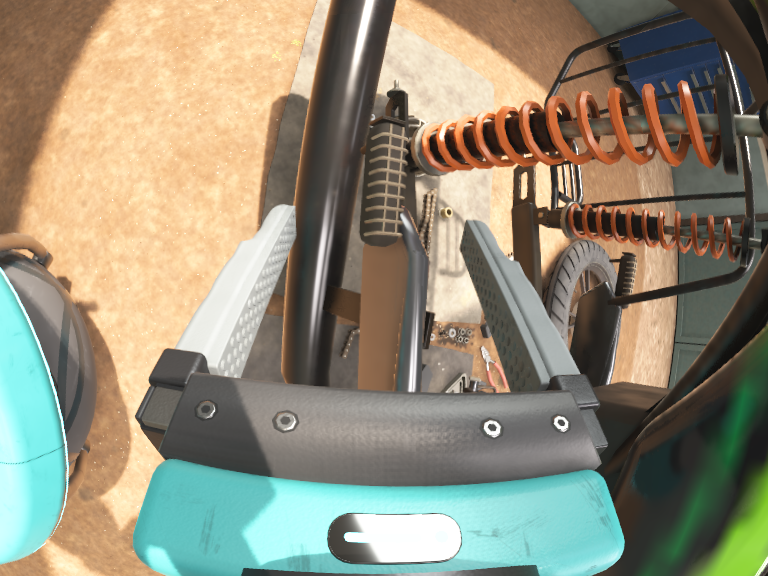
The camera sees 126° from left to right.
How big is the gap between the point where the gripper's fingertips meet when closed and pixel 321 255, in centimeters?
23.6

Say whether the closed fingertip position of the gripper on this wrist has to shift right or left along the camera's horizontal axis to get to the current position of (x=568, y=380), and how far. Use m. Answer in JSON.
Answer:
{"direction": "right", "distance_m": 0.050}

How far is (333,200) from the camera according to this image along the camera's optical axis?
1.256ft

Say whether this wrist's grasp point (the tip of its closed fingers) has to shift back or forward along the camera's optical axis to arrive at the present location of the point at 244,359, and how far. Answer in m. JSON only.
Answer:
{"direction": "back", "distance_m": 0.069}

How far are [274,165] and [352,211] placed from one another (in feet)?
1.03

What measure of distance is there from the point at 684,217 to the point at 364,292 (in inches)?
131.61

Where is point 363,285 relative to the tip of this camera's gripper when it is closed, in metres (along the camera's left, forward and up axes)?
(0.016, 0.134, -0.027)

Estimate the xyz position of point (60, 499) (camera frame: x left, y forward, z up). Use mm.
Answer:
(299, 180, -196)

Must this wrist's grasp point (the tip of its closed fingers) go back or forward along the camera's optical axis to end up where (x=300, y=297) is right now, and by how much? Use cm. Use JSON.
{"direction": "forward", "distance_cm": 23.3}

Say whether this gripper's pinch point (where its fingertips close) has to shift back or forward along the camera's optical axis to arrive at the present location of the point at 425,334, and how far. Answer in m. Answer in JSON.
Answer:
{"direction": "forward", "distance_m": 0.106}

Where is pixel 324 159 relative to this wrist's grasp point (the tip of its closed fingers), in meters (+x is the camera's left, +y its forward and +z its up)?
(0.065, 0.206, 0.115)

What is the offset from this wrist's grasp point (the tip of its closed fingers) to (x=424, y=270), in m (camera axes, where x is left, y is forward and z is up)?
(-0.030, 0.078, -0.017)

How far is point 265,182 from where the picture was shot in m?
0.62

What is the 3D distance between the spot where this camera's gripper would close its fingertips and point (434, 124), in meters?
0.20

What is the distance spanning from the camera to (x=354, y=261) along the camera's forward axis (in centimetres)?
71.9

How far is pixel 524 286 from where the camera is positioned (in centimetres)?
11.7

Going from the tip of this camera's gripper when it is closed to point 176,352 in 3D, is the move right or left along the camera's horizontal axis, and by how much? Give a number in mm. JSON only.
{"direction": "left", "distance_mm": 49}

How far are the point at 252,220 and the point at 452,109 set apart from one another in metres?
0.62

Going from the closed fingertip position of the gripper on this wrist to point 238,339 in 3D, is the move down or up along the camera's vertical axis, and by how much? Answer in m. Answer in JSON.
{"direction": "down", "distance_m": 0.044}

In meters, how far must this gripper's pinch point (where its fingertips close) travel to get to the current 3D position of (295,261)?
0.25
